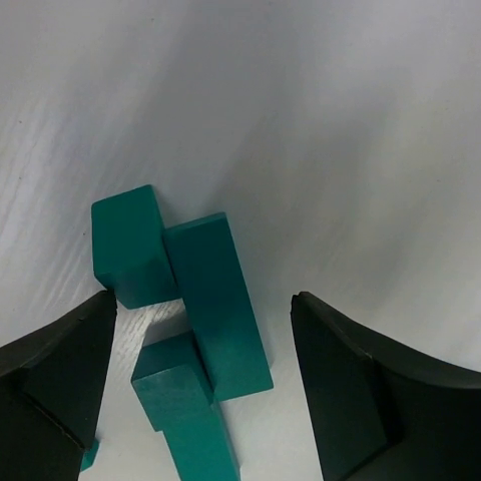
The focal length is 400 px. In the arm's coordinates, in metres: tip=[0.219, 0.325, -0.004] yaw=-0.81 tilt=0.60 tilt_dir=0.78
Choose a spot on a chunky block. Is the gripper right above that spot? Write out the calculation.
Chunky block: pixel (131, 246)
Going straight down, the gripper lands at: (202, 300)
Offset right in the picture ≈ -0.025 m
Offset up in the picture ≈ 0.023 m
Picture right, in the arm's axes = (cos(yaw), sin(yaw)) = (cos(-0.81), sin(-0.81)) = (0.689, -0.724)
Picture up, in the arm's axes = (-sin(yaw), cos(yaw)) = (0.724, 0.689)
Move = offset right × picture right + offset up × picture up = -0.025 × (0.689, -0.724) + 0.023 × (0.724, 0.689) = (-0.001, 0.034) m
New position = tip + move = (0.219, 0.325) + (-0.001, 0.034) = (0.218, 0.359) m
Length of the move = √((-0.001)² + 0.034²) = 0.034 m
Lined up (within 0.02 m)? 0.034 ≥ 0.02, so no
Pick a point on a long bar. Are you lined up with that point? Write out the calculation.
Long bar: pixel (216, 305)
Going straight down, the gripper lands at: (202, 300)
Offset right in the picture ≈ 0.005 m
Offset up in the picture ≈ -0.002 m
Picture right, in the arm's axes = (cos(yaw), sin(yaw)) = (cos(-0.81), sin(-0.81)) = (0.689, -0.724)
Picture up, in the arm's axes = (-sin(yaw), cos(yaw)) = (0.724, 0.689)
Move = offset right × picture right + offset up × picture up = 0.005 × (0.689, -0.724) + (-0.002) × (0.724, 0.689) = (0.002, -0.005) m
New position = tip + move = (0.219, 0.325) + (0.002, -0.005) = (0.221, 0.320) m
Length of the move = √(0.002² + (-0.005)²) = 0.005 m
Lined up (within 0.02 m)? 0.005 < 0.02, so yes
